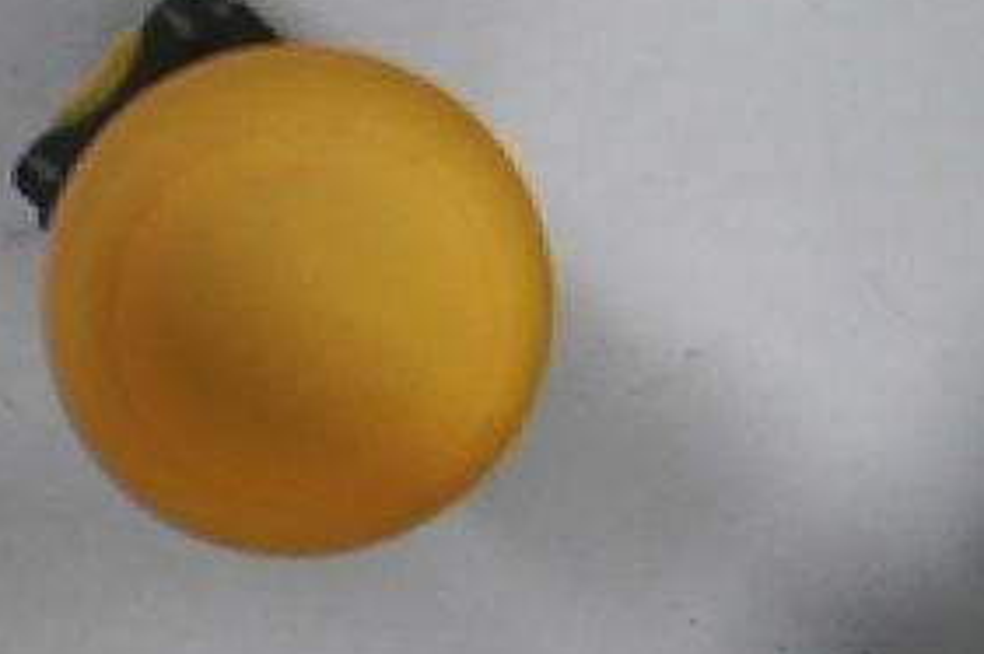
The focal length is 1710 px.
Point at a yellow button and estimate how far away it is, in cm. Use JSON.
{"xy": [295, 302], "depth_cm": 12.4}
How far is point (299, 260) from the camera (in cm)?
12.3
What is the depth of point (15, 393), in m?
0.201
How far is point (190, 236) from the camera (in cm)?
12.2
